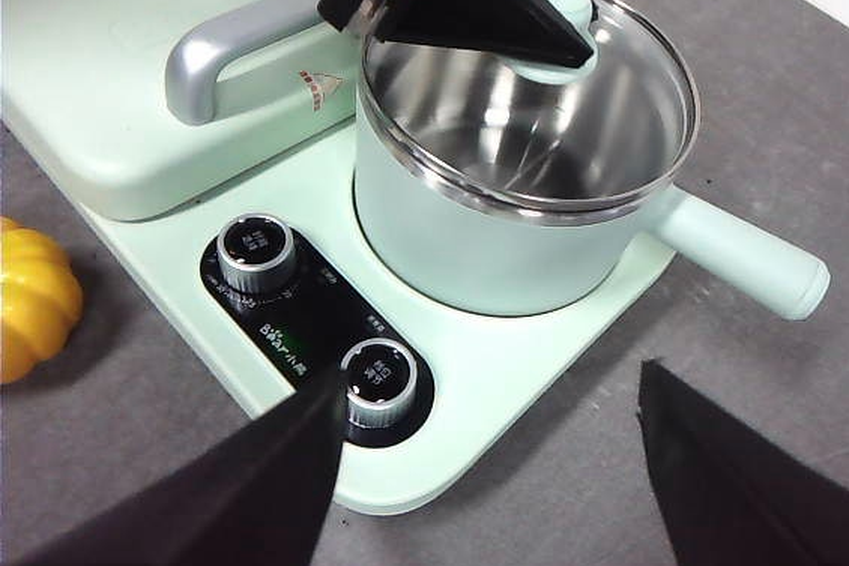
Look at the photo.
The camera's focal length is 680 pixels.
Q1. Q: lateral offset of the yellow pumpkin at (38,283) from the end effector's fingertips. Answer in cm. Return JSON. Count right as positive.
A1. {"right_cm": -20.8}

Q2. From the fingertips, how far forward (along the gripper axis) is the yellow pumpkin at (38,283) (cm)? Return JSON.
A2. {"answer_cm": 17.6}

